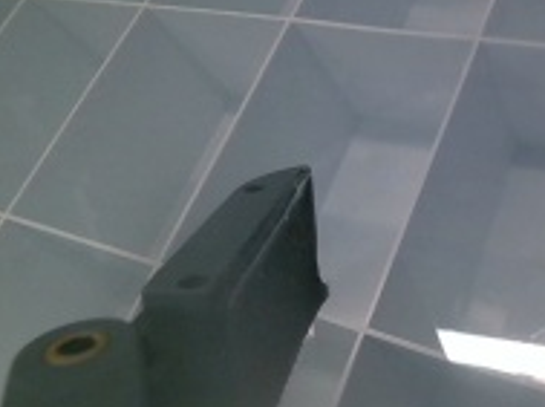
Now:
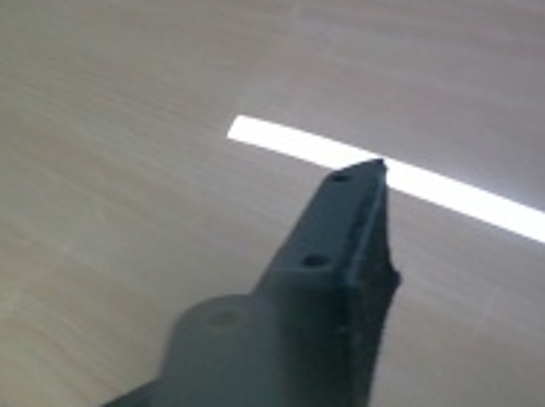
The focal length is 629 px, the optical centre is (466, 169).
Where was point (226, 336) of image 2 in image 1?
on the gripper
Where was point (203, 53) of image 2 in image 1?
out of view
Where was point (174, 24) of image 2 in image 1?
out of view
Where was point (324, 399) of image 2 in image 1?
on the gripper
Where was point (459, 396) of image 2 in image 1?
out of view
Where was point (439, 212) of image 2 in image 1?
out of view
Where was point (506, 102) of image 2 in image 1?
out of view
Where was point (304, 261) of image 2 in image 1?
on the gripper
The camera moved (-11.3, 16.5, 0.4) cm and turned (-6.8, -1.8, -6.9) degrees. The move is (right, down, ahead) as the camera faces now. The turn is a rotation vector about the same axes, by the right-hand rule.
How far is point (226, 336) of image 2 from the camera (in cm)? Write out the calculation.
In image 1: it moves with the camera, so can't triangulate
Depth: about 6.5 cm
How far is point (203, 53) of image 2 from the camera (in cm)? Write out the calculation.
In image 1: out of view, so can't triangulate
Depth: about 19.7 cm
